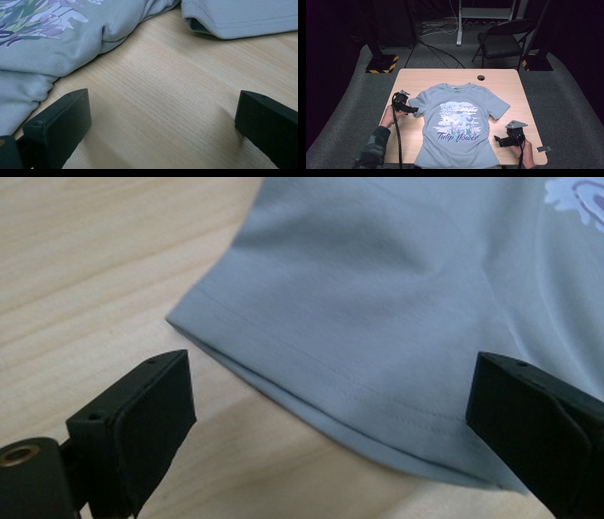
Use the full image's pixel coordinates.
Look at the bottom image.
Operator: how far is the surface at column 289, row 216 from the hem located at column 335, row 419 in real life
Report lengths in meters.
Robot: Approximately 0.094 meters
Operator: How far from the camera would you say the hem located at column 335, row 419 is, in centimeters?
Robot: Approximately 12.1 centimeters
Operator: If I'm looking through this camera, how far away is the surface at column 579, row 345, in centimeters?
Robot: Approximately 13.3 centimeters
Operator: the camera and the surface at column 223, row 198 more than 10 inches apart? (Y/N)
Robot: N
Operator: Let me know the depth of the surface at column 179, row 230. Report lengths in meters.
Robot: Approximately 0.142 meters
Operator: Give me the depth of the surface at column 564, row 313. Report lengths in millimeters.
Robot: Approximately 137 millimeters
